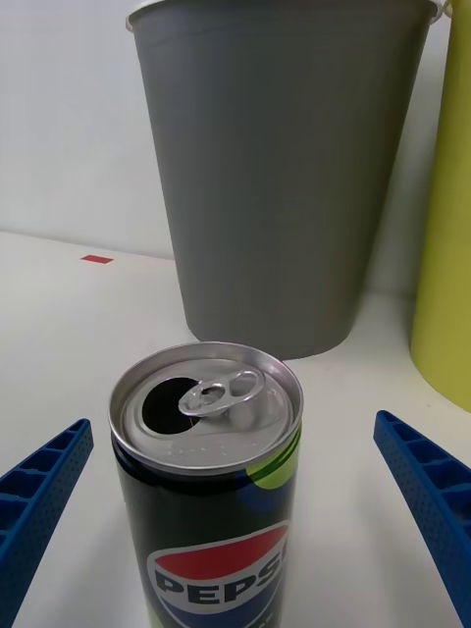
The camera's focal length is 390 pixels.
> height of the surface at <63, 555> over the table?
0.0 cm
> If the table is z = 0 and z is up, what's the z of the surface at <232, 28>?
21.1 cm
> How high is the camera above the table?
16.9 cm
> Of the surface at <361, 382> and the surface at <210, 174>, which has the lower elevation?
the surface at <361, 382>
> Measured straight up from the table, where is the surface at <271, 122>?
16.8 cm
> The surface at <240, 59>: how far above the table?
19.8 cm
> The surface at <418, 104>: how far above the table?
18.2 cm
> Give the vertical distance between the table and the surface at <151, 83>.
19.0 cm
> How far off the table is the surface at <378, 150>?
15.2 cm
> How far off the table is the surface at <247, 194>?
12.7 cm
